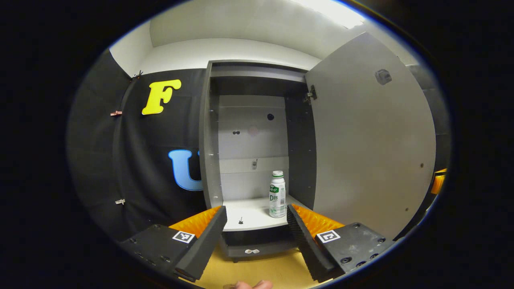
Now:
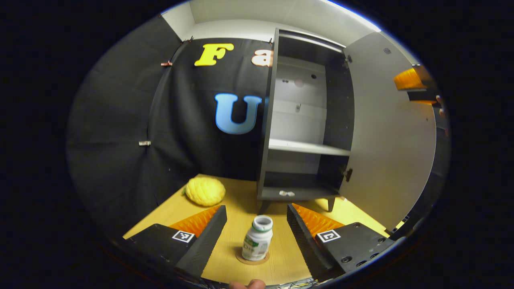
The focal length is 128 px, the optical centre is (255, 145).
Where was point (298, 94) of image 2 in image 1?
[252, 146]
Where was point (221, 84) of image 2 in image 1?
[172, 137]
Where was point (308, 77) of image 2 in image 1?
[263, 119]
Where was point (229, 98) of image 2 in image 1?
[182, 155]
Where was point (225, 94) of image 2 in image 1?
[178, 150]
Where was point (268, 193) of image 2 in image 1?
[234, 252]
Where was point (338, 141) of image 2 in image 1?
[301, 198]
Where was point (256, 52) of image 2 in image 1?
hidden
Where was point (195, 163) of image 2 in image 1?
[167, 215]
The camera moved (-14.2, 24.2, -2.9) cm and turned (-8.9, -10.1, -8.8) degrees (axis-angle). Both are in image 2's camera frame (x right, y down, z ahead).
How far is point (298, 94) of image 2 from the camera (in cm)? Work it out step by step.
Same point in image 1: (252, 146)
Lens distortion: too large to triangulate
Estimated depth ~ 64.4 cm
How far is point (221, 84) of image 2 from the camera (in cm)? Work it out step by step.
Same point in image 1: (172, 137)
Lens distortion: too large to triangulate
Estimated depth ~ 77.7 cm
